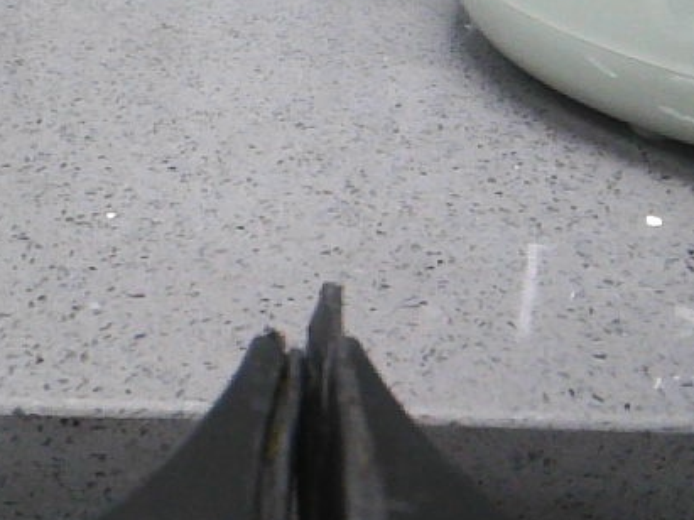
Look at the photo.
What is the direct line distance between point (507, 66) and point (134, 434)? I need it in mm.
226 mm
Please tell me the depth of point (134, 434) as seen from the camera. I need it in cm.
17.6 cm
